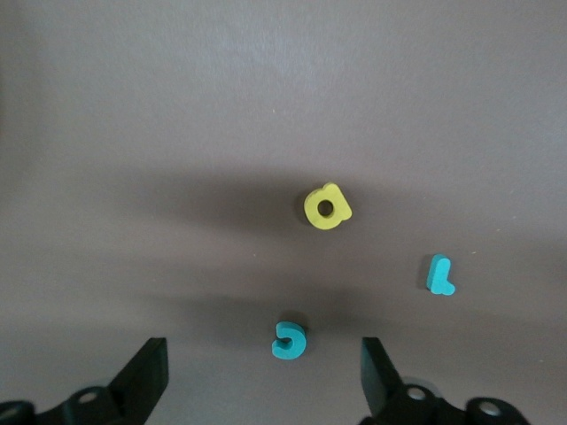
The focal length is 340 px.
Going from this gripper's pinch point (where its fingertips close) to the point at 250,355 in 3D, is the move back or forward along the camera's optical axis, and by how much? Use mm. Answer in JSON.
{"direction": "forward", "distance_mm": 72}

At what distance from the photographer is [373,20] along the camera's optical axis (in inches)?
7.39

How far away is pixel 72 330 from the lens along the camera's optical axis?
225mm

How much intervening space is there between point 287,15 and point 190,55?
0.057m

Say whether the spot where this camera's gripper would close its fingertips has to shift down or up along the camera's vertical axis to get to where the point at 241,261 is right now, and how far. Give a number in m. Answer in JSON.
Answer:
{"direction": "up", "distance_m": 0.033}

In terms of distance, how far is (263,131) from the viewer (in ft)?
0.655

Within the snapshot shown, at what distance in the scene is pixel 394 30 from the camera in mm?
189

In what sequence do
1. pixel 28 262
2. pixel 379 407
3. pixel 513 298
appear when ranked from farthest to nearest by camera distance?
pixel 513 298 > pixel 28 262 > pixel 379 407

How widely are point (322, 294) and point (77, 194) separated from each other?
164mm

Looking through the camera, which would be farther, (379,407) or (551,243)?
(551,243)

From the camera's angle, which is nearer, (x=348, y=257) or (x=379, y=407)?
(x=379, y=407)

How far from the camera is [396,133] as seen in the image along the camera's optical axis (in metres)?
0.203

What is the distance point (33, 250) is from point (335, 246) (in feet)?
0.618

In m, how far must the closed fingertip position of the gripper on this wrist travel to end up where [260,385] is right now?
0.098

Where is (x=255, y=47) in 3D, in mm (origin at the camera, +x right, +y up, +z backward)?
(-17, 93, -188)

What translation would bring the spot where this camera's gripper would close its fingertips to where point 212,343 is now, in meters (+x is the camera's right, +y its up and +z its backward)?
(-0.040, -0.025, -0.068)

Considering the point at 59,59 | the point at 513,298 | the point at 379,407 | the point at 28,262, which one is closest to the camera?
the point at 379,407

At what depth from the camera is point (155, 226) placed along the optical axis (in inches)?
8.29

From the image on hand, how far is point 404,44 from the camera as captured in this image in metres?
0.191

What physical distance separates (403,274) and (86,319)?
0.692 ft

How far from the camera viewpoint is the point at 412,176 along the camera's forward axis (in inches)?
8.27

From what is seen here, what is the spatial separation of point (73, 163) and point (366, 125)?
173mm

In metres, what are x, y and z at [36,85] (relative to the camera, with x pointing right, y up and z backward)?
(-0.138, 0.072, -0.188)

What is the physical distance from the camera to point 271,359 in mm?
238

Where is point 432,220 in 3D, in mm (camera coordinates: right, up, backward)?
(93, -2, -217)

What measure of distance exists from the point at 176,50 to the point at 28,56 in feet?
0.261

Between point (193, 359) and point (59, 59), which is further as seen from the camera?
point (193, 359)
